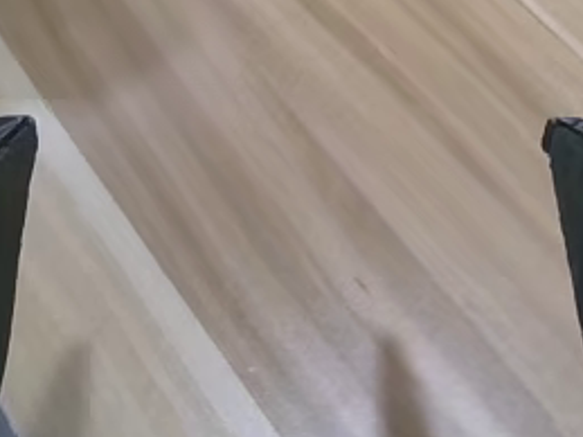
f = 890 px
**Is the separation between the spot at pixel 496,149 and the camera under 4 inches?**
No

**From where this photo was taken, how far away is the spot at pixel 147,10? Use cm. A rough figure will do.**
It's about 27 centimeters away.

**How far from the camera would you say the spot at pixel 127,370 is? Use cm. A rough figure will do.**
23 centimeters, roughly.

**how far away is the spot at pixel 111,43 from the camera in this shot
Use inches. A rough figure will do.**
It's about 11 inches away.

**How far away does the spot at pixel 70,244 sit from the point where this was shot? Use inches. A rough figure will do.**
The depth is 10 inches.

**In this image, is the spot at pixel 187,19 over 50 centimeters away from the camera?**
No

